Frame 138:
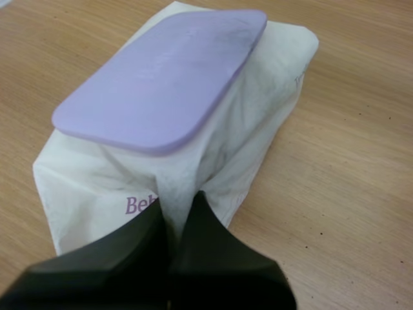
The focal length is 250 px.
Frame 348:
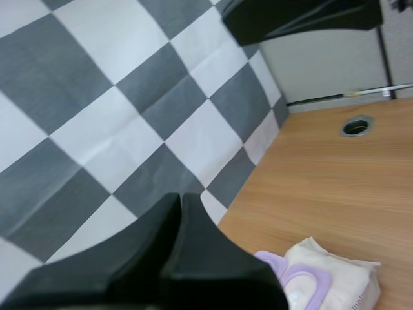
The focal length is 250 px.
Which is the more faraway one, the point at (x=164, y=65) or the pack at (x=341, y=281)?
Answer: The point at (x=164, y=65)
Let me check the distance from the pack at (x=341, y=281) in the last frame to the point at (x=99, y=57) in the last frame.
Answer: 53.0 cm
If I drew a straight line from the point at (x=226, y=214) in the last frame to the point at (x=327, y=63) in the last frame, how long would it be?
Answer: 45.5 cm
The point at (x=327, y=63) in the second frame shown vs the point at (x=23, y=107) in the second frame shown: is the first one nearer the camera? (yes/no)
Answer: No
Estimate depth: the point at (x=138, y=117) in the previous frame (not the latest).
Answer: 9.7 cm
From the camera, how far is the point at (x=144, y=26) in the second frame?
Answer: 54.2 cm
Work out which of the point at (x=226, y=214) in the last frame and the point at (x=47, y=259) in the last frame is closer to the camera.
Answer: The point at (x=47, y=259) in the last frame
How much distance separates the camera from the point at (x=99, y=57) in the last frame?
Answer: 47.3 cm
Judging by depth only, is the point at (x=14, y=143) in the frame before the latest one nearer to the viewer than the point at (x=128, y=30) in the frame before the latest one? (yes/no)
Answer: Yes
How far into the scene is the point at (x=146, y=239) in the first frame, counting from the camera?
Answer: 7.7 cm
